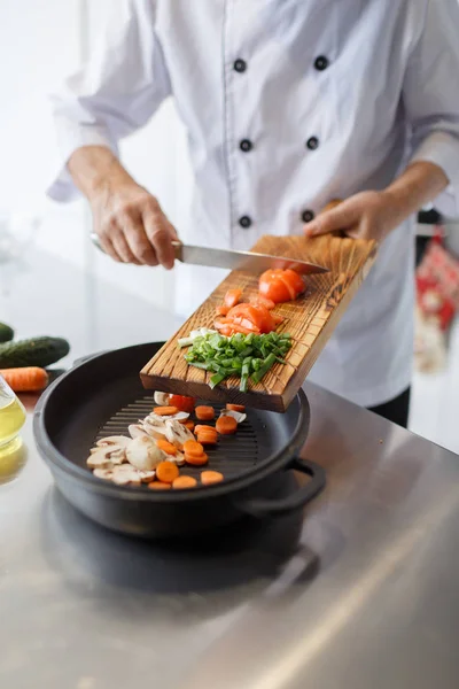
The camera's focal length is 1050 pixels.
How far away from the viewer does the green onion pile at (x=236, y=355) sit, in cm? Approx. 111.3 cm.
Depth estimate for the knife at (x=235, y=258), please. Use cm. Approx. 128.8 cm.
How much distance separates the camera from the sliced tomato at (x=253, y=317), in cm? Approx. 116.0 cm.
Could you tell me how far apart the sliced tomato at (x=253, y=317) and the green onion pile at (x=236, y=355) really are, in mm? Approx. 65 mm.
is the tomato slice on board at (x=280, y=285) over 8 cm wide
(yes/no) No.
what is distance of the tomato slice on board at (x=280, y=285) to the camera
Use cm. Approx. 123.3 cm.
